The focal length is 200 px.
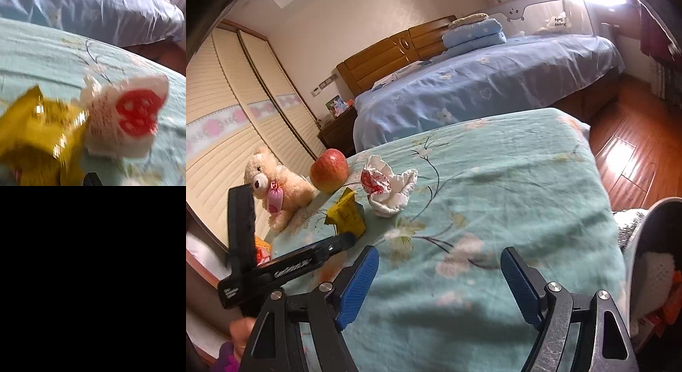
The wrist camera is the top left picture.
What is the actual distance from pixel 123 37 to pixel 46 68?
1.968 feet

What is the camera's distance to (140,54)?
3.753 ft

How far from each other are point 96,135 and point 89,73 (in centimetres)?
10.2

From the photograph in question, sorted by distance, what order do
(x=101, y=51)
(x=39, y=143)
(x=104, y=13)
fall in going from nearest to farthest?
(x=39, y=143), (x=101, y=51), (x=104, y=13)

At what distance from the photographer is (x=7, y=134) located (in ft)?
0.31

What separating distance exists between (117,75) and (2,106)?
14.8 cm

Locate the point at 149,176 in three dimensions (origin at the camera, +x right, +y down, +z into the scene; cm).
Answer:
(5.2, 6.9, 16.1)

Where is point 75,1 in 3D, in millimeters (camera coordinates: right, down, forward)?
(-30, -214, 444)

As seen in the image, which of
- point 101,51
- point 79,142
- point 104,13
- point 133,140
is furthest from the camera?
point 104,13

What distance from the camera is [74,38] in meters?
0.28

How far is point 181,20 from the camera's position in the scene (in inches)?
56.68

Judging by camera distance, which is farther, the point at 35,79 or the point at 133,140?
the point at 35,79

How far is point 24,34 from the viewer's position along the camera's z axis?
241mm

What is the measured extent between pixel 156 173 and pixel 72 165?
100mm

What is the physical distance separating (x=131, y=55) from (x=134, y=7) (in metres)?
0.48

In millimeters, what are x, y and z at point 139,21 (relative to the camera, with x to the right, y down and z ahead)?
(198, -288, 779)

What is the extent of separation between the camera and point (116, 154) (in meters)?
0.14

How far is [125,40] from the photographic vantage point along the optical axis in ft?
2.58

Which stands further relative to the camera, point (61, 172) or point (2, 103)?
point (2, 103)

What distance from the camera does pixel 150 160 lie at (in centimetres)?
17.6

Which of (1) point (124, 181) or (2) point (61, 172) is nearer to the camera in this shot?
(2) point (61, 172)

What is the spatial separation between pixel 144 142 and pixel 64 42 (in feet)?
0.58

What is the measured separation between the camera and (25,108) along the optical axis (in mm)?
110
